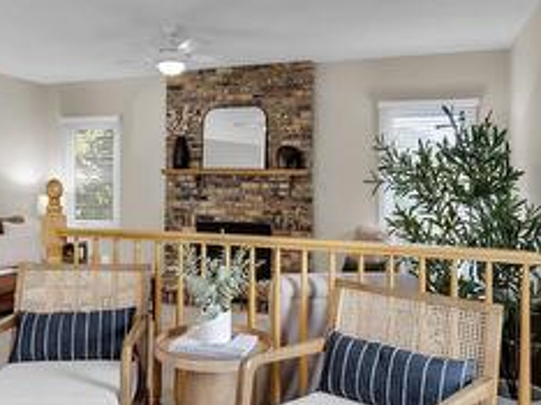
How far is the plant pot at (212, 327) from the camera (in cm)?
234.5
